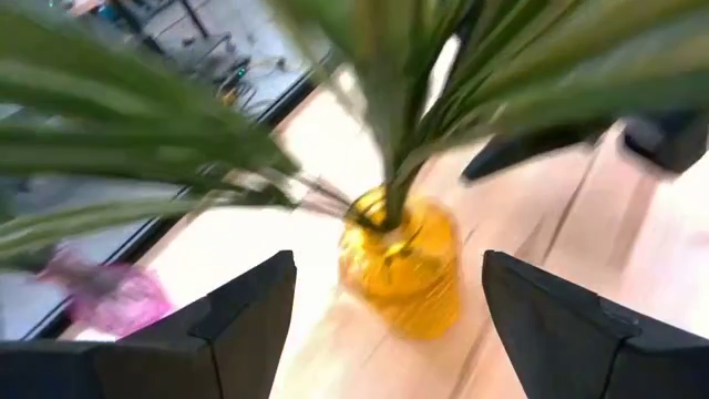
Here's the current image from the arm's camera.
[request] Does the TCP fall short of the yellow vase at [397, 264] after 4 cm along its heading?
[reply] yes
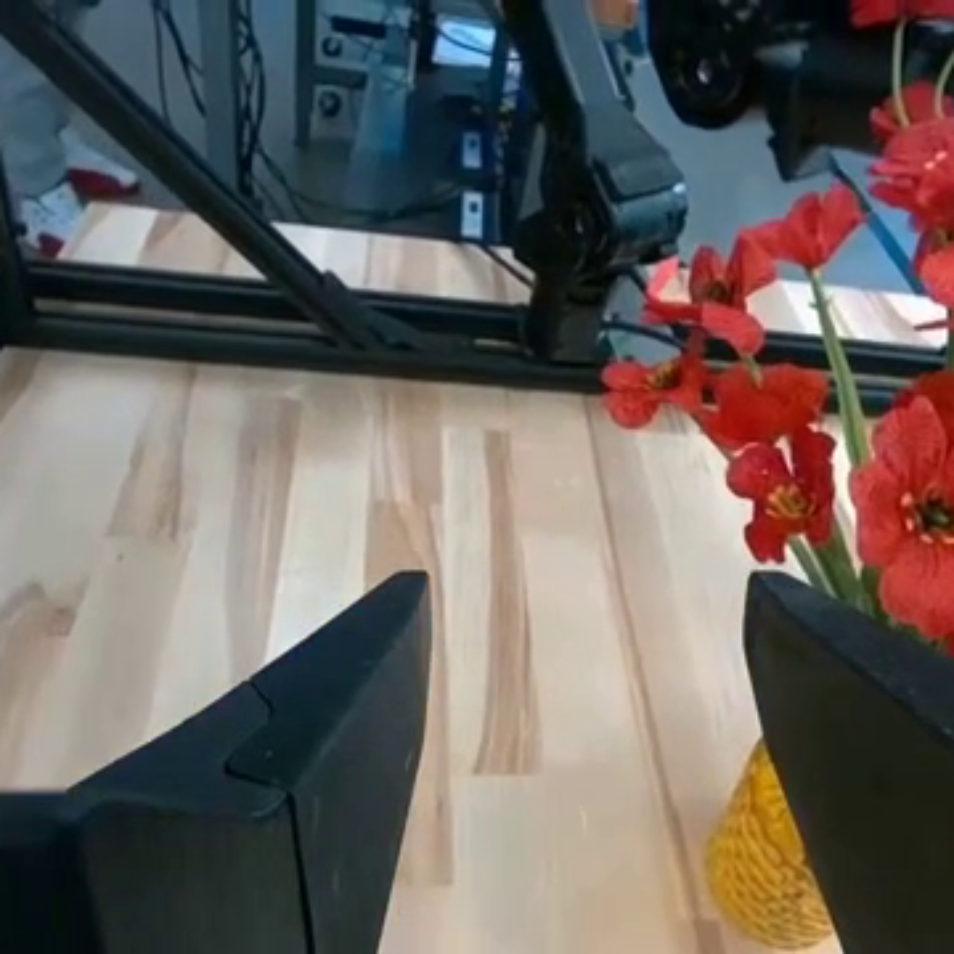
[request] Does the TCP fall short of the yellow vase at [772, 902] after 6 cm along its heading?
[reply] yes
